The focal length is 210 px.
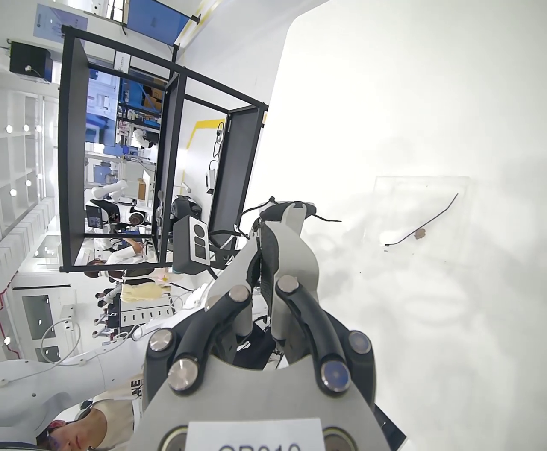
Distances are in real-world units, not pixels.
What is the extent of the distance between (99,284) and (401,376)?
4.672m

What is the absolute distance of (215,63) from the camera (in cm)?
265.7

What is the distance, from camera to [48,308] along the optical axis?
341.1cm

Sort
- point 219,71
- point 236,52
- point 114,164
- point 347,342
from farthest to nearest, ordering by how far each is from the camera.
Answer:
point 114,164 → point 219,71 → point 236,52 → point 347,342

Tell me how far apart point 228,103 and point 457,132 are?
242.5 centimetres

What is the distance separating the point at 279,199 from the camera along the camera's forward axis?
0.473 m

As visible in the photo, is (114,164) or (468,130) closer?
(468,130)

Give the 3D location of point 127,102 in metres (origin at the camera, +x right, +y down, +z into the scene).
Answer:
(-2.480, -2.151, 3.629)

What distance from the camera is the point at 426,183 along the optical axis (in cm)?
24.2

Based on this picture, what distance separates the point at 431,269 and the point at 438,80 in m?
0.232

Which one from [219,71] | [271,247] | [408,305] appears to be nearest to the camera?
[271,247]

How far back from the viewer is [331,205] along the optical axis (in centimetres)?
35.7

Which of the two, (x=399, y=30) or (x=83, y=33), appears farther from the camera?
(x=83, y=33)

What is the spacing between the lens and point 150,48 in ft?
12.478

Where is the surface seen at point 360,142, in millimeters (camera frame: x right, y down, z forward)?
(152, -122, 316)

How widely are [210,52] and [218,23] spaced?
1.263 ft

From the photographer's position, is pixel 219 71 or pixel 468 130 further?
pixel 219 71

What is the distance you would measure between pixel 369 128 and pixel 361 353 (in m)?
0.329

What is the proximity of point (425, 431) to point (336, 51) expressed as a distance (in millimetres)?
593

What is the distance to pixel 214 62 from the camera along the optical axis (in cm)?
270.5

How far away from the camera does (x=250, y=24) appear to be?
78.41 inches

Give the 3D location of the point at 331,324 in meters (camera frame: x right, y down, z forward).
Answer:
(0.024, 0.037, 0.071)

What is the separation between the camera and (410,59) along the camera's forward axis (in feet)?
0.841
